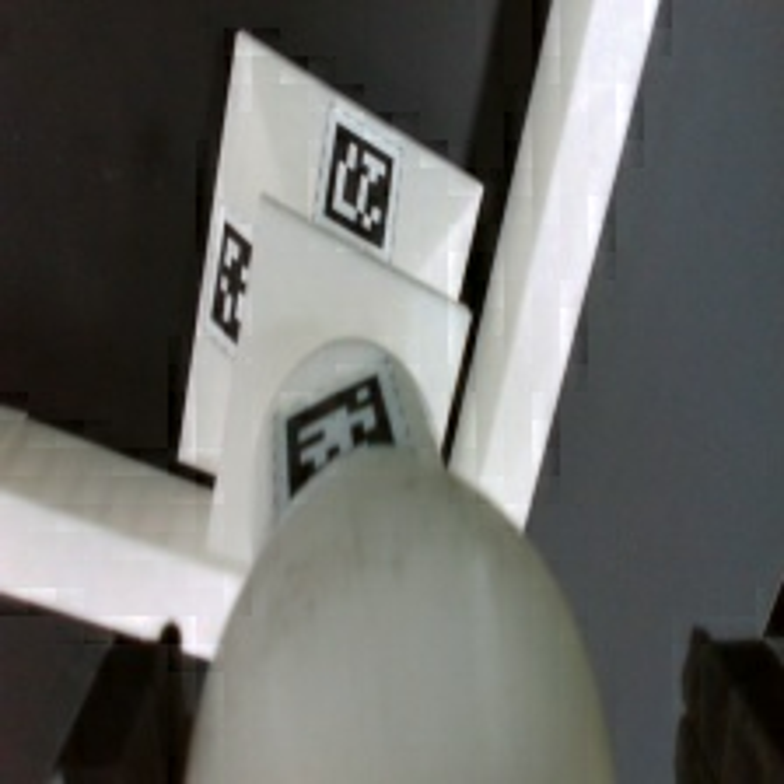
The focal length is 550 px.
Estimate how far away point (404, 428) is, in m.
0.120
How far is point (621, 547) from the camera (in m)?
0.244
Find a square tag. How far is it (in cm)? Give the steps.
Position in the image: (362, 169)
Edge pixels: (319, 178), (395, 187)
Size in the image = sqrt((395 - 319)^2 + (187 - 178)^2) = 77 px
Actual size ≈ 2.5 cm
Depth = focal length * actual size / size in the image = 550 * 2.5 / 77 = 17.9 cm
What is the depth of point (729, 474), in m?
0.246
